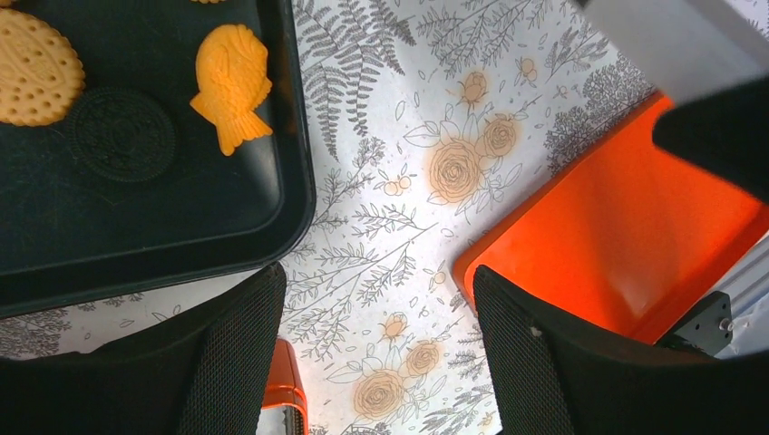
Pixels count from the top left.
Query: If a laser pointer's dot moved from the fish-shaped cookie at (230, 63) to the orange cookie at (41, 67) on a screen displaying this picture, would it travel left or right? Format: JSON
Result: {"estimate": "left"}
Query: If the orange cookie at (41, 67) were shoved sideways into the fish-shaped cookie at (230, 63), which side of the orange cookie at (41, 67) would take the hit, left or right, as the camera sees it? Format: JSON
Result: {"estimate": "right"}
